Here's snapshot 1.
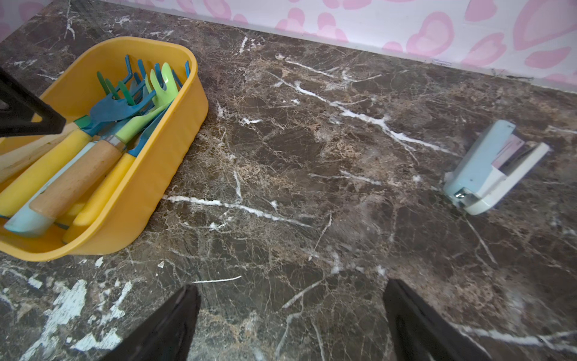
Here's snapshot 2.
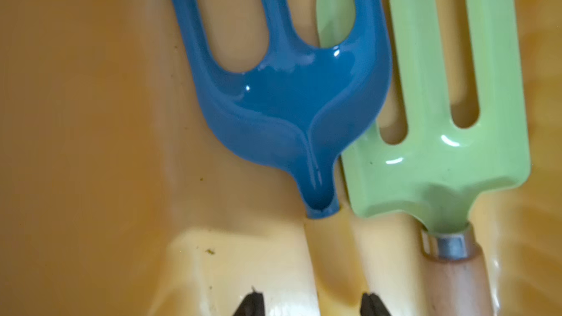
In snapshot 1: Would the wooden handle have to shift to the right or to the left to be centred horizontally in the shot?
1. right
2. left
1.
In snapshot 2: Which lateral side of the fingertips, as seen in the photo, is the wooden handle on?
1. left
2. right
2.
